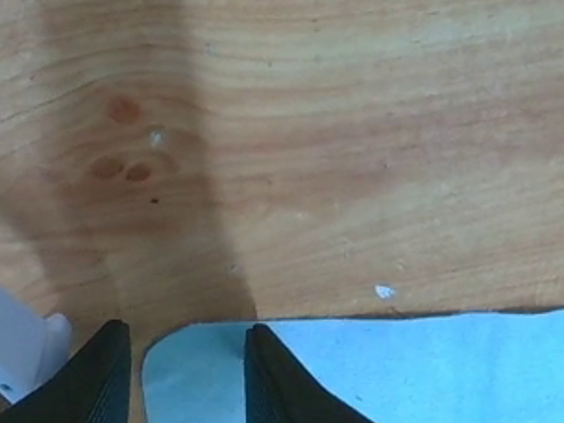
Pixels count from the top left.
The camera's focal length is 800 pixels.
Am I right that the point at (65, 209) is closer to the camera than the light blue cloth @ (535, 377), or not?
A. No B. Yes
B
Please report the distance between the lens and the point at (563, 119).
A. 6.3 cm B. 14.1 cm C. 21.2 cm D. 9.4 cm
B
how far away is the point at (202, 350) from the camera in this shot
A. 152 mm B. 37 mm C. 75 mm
A
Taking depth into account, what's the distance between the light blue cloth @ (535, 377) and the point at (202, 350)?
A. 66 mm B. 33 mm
A
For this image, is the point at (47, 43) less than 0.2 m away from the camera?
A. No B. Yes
B
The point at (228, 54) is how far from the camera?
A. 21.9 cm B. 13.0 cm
B
